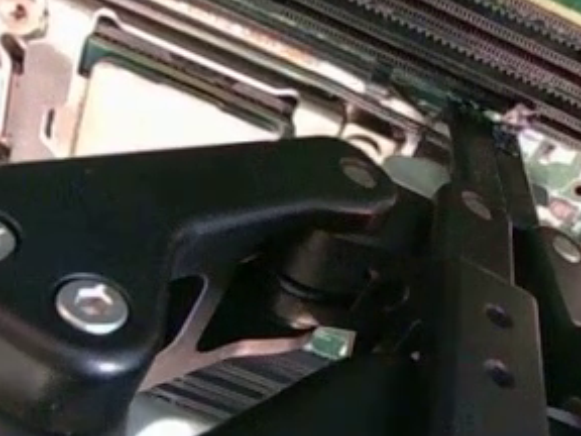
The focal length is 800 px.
Question: what is distance of the point at x=305, y=81 to the camera
(Unit: cm) Number only.
Answer: 15.2

Question: Q: distance between the point at x=113, y=9 and the point at x=170, y=206, in cm? Number only.
Answer: 7.1

Question: The point at x=204, y=223 closer than 5 centimeters to the lens?
Answer: No.

Question: camera to the point at x=170, y=206 distance pls
(Unit: cm) Number only.
Answer: 9.2

